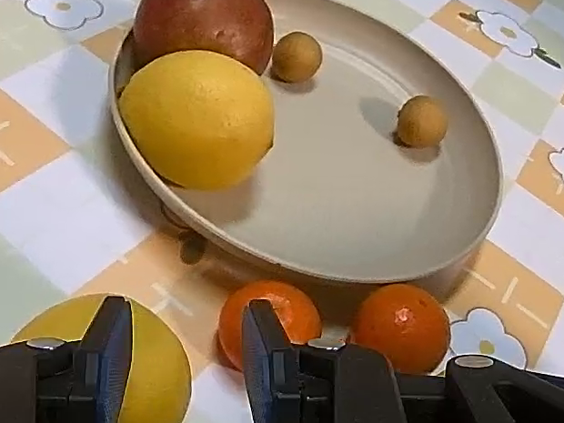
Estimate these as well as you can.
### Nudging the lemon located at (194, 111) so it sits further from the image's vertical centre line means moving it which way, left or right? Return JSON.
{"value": "left"}

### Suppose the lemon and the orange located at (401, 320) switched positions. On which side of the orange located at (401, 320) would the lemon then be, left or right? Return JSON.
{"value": "right"}

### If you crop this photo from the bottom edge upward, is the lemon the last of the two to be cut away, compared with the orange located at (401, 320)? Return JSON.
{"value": "yes"}

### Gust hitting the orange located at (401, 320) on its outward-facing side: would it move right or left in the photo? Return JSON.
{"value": "left"}

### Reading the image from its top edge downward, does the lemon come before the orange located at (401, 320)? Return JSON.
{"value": "yes"}

